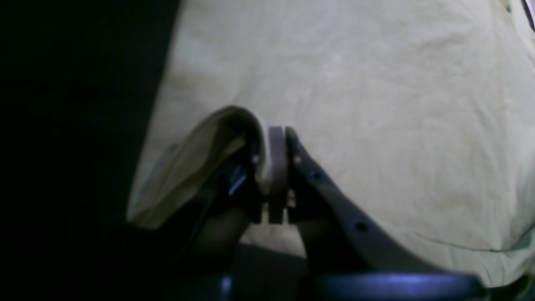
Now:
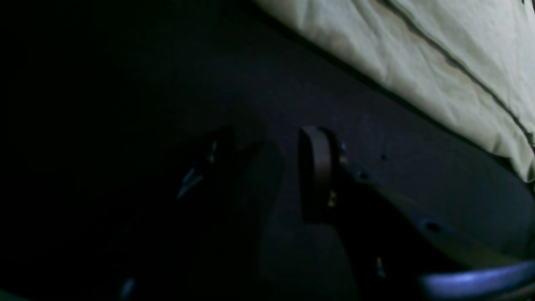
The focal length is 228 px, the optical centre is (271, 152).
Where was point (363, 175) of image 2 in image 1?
on the gripper
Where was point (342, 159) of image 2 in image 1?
on the gripper
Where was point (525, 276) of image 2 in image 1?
on the gripper
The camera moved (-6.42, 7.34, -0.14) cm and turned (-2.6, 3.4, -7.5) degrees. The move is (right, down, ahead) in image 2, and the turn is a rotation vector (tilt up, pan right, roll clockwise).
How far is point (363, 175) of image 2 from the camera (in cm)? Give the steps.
Same point in image 1: it moves with the camera, so can't triangulate
Estimated depth ≈ 8.1 cm
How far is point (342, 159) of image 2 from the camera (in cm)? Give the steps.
Same point in image 1: it moves with the camera, so can't triangulate
Estimated depth ≈ 8.6 cm
